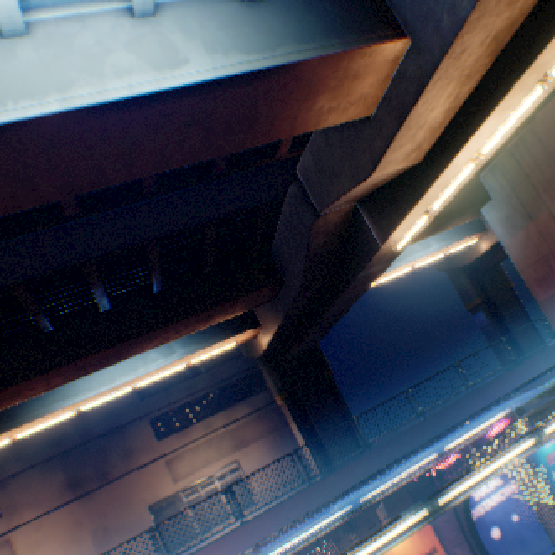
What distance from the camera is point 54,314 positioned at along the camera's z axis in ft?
56.7

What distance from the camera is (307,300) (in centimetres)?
2025

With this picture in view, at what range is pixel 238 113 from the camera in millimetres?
9212

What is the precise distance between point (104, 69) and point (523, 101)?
745 cm

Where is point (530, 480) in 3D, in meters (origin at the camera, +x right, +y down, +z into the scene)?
(9.60, 7.70, 18.92)

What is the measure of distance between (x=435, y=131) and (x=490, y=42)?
8.17 ft

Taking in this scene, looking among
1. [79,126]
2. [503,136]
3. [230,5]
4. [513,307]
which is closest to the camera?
[79,126]

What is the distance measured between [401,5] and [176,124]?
4326 millimetres

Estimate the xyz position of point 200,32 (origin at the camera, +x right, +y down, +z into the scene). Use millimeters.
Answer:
(-1100, -3652, 8487)

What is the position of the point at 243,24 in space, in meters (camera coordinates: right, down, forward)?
(-0.46, -3.92, 8.72)

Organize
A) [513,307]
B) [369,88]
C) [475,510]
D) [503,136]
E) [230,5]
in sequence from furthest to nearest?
[513,307]
[475,510]
[503,136]
[369,88]
[230,5]

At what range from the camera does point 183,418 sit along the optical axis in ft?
126

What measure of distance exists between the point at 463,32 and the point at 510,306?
2743 centimetres

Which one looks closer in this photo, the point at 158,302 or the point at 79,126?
the point at 79,126

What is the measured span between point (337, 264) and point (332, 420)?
12.4 metres

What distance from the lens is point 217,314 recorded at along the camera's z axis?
1952 centimetres

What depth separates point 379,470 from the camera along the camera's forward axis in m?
18.2

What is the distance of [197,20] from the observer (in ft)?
28.1

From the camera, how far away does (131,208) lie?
1570cm

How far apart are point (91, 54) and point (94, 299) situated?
35.6 ft

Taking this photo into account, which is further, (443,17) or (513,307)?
(513,307)

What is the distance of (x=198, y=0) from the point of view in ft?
28.6

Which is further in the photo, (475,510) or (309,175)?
(475,510)
